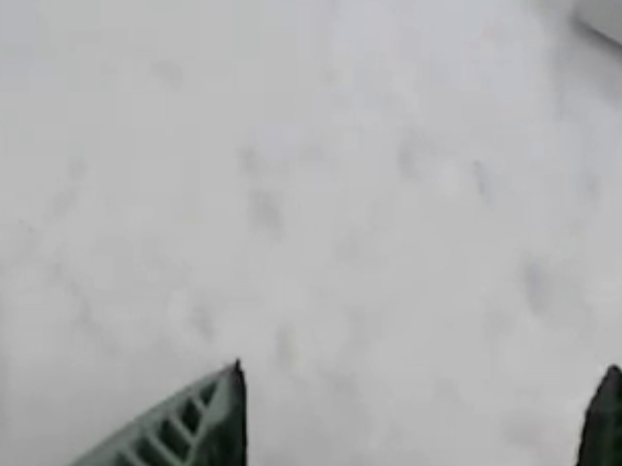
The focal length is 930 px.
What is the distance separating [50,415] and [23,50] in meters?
0.082

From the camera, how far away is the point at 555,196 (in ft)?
0.677

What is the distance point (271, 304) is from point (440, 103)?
0.059m

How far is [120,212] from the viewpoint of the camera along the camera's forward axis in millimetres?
200

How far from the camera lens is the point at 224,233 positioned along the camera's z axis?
0.657ft

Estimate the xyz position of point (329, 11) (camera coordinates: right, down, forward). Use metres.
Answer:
(0.004, -0.051, 0.214)

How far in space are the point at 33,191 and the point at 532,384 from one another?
0.373 ft

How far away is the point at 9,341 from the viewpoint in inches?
7.57

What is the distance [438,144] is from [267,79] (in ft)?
0.134

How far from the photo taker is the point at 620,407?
117 millimetres

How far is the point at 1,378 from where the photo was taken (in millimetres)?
190

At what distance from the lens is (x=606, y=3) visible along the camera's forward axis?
21.3 cm

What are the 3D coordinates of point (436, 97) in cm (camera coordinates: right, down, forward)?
(2.8, -3.1, 21.0)

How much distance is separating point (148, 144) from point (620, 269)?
10.6 centimetres

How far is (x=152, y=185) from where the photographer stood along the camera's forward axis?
0.663ft

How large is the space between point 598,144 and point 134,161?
0.103 m

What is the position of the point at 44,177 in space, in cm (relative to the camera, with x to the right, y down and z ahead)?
(-5.8, -1.2, 20.2)

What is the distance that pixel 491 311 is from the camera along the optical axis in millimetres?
199
